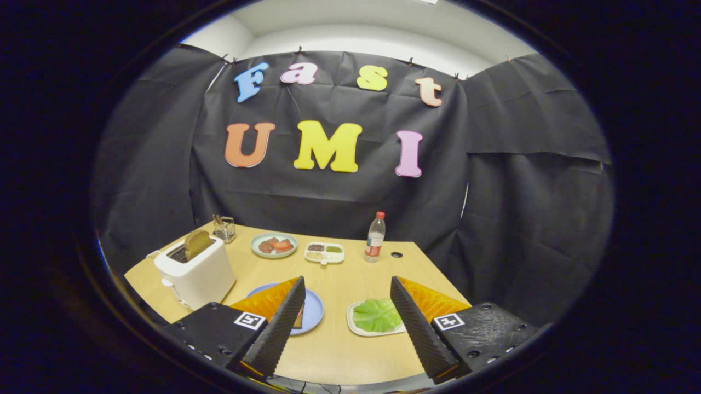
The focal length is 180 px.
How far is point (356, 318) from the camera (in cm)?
33.9
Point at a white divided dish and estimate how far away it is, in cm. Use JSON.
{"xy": [320, 256], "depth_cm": 63.4}
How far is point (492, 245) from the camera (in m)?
0.69
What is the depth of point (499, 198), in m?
0.69
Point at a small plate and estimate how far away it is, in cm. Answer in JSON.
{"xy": [261, 238], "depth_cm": 69.2}
